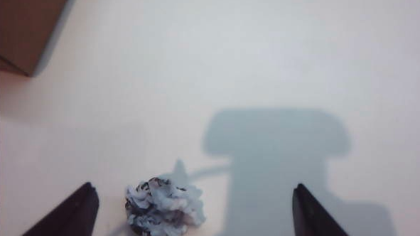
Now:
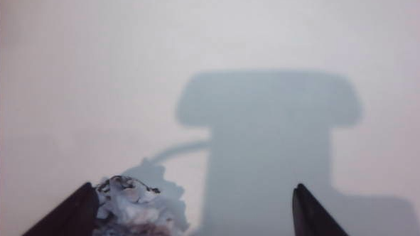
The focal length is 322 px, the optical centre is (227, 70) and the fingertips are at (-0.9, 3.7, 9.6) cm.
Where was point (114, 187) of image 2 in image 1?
[153, 186]
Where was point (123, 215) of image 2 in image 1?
[161, 204]
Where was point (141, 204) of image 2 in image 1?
[173, 198]
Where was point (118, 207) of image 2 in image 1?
[157, 199]
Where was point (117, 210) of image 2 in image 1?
[157, 201]
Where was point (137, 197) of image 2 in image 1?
[170, 192]
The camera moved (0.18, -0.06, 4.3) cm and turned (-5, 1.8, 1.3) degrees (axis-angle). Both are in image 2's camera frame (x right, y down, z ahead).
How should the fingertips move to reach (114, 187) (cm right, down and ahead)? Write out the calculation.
In image 1: (153, 186)
Lens distortion: small
Without the rotation = (153, 186) rotated by (5, -1.8, -1.3) degrees = (147, 158)
Parallax in x = 147 - 114 = 33 px
Pixels from centre = 147 - 227 = -80 px
Depth = (focal length * move right - pixels from centre * move ahead) / parallax = (322 * 0.18 - (-80) * 4.3) / 33 = (57.96 - (-344)) / 33 = 401.96 / 33 = 12.2 cm
Right of the camera = (x - centre x) * depth / focal length = (114 - 227) * 12.2 / 322 = -4.3 cm
Down from the camera = (y - centre y) * depth / focal length = (187 - 70) * 12.2 / 322 = 4.4 cm
From the fingertips = (right, down, depth) - fingertips = (-4.3, 4.4, 12.2) - (-0.9, 3.7, 9.6) = (-3.4, 0.7, 2.6) cm
Is that point where the fingertips would close? no
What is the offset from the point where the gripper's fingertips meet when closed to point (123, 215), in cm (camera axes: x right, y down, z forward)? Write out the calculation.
In image 1: (161, 204)
Lens distortion: small
Without the rotation = (161, 204) rotated by (5, -1.8, -1.3) degrees = (155, 174)
Parallax in y = 174 - 215 = -41 px
Pixels from centre = 174 - 70 = 104 px
Depth = (focal length * move down - pixels from centre * move ahead) / parallax = (322 * (-0.06) - 104 * 4.3) / (-41) = (-19.32 - 447.2) / (-41) = -466.52 / (-41) = 11.4 cm
Right of the camera = (x - centre x) * depth / focal length = (123 - 227) * 11.4 / 322 = -3.7 cm
Down from the camera = (y - centre y) * depth / focal length = (215 - 70) * 11.4 / 322 = 5.1 cm
From the fingertips = (right, down, depth) - fingertips = (-3.7, 5.1, 11.4) - (-0.9, 3.7, 9.6) = (-2.8, 1.4, 1.8) cm
Is that point where the fingertips would close? no
